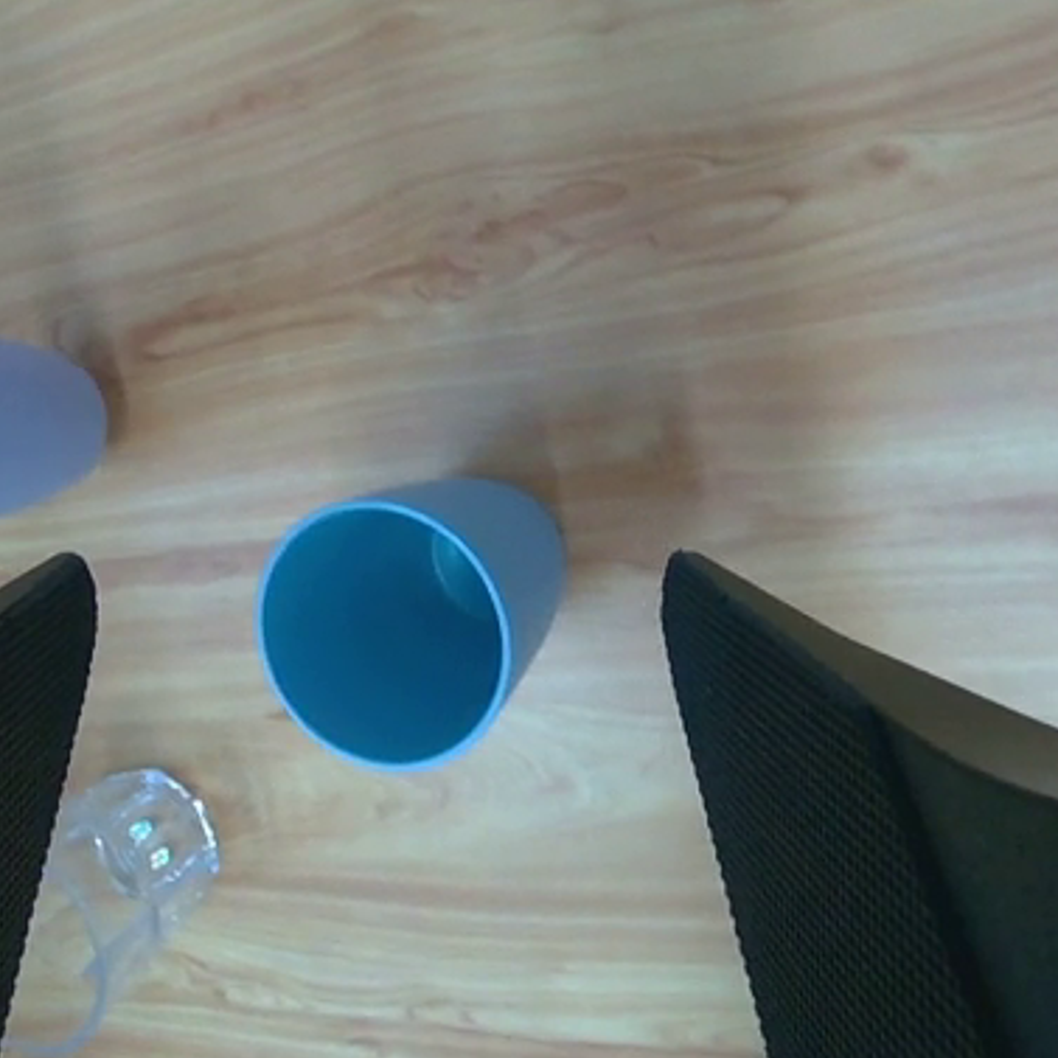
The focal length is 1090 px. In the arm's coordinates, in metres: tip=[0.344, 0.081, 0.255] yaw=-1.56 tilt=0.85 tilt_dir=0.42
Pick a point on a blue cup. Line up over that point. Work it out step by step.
Blue cup: pixel (413, 596)
Going straight down, the gripper lands at: (677, 421)
Gap right in the image ≈ -0.087 m
Gap up in the image ≈ -0.064 m
Image right, in the arm's axes = (cos(yaw), sin(yaw)) = (cos(-1.56), sin(-1.56)) = (0.011, -1.000)
Image up, in the arm's axes = (-sin(yaw), cos(yaw)) = (1.000, 0.011)
Move = gap right × image right + gap up × image up = -0.087 × (0.011, -1.000) + (-0.064) × (1.000, 0.011) = (-0.065, 0.086) m
New position = tip + move = (0.344, 0.081) + (-0.065, 0.086) = (0.279, 0.167) m
Length of the move = √((-0.065)² + 0.086²) = 0.108 m
Lined up before moving (within 0.02 m)? 0.108 ≥ 0.02, so no
